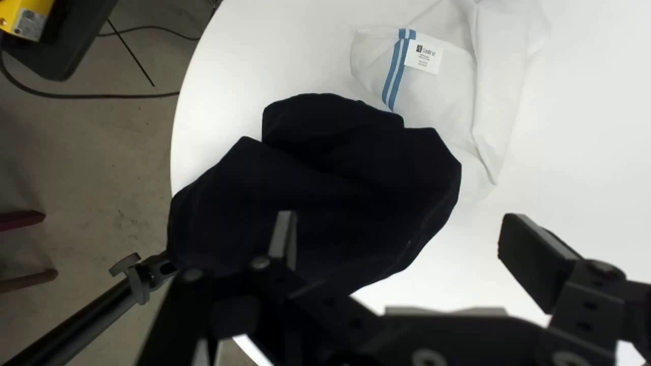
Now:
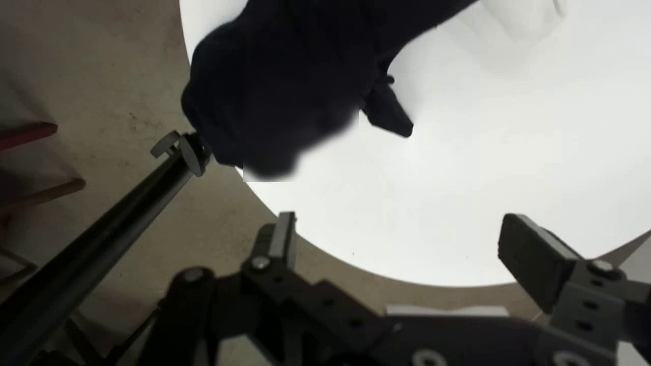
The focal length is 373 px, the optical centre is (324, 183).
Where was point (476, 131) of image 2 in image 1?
[427, 270]
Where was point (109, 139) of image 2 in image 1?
[92, 233]
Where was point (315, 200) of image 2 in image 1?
hidden
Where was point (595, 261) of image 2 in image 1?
on the gripper
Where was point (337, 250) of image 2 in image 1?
out of view
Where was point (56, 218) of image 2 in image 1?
[17, 309]
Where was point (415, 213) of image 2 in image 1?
hidden
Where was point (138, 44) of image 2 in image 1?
[140, 151]
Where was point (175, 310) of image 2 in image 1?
on the gripper
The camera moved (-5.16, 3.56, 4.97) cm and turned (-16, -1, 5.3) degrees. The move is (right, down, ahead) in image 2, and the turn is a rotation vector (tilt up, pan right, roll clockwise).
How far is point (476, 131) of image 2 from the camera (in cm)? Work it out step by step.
Match in image 1: (427, 270)
Lens distortion: small
With the camera's turn undone = (427, 270) rotated by (16, 1, -5.3) degrees = (434, 155)
Disparity in x = 434 - 476 = -42 px
Pixels from centre = 434 - 324 = 110 px
Depth = (focal length × move right - pixels from centre × move ahead) / disparity = (373 × (-5.16) - 110 × 4.97) / (-42) = (-1924.68 - 546.7) / (-42) = -2471.38 / (-42) = 58.8 cm
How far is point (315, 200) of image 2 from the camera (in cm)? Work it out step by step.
Match in image 1: hidden, so can't triangulate
Depth ≈ 66.3 cm
